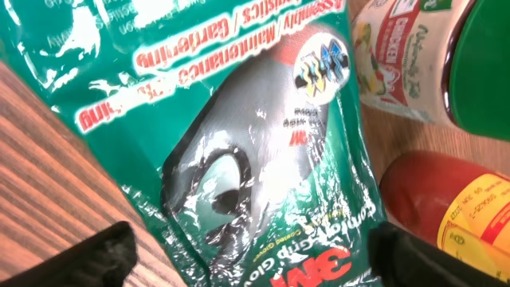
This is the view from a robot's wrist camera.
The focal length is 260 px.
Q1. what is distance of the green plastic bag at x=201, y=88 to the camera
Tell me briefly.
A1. The green plastic bag at x=201, y=88 sits about 109 mm away.

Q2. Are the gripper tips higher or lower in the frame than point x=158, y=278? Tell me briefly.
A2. In the frame, the gripper tips appear higher than point x=158, y=278.

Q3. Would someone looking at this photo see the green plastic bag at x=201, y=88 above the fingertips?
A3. Yes.

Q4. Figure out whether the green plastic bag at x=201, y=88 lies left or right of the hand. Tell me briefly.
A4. From what I can see, left.

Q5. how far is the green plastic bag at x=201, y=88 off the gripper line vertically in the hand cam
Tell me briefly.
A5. Roughly 45 mm up.

